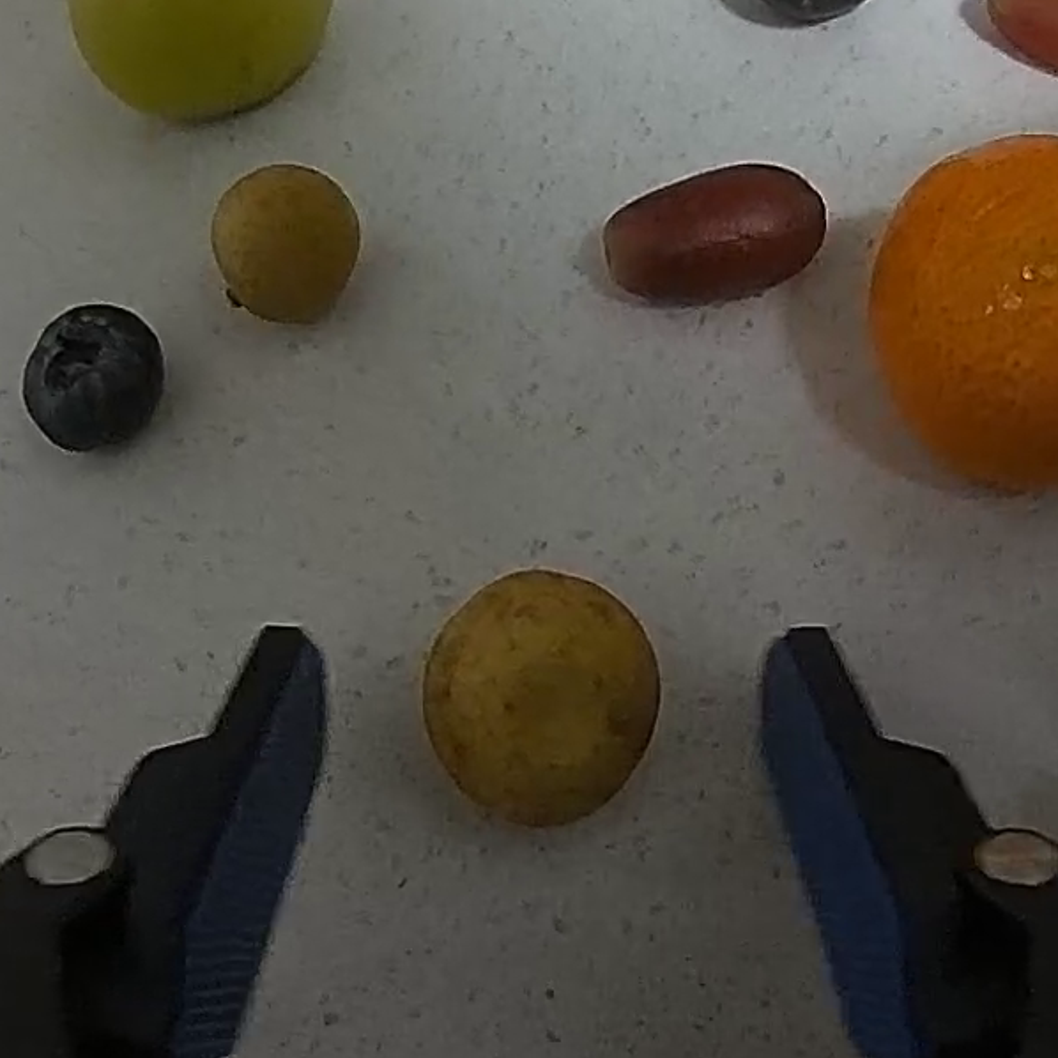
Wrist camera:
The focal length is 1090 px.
Starting a slow downward pan at the top of the picture, which would a viewer see before the other: the small yellow-brown fruit seen at (542, 696) or the reddish oval fruit seen at (715, 230)? Answer in JSON. Answer: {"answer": "the reddish oval fruit"}
If this photo were flipped upside down, would the small yellow-brown fruit seen at (542, 696) appear above the orange seen at (1042, 315)? Answer in JSON. Answer: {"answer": "yes"}
To switch this shot from landscape to portrait, suppose you rotate it a quarter turn to the left, counterclockwise. Would the orange seen at (1042, 315) then sit below or above the reddish oval fruit seen at (715, 230)? Answer in JSON. Answer: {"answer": "above"}
Which way, leftward or rightward in the camera's view, must the reddish oval fruit seen at (715, 230) be slid to knock into the orange seen at (1042, 315)? Answer in JSON. Answer: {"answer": "rightward"}
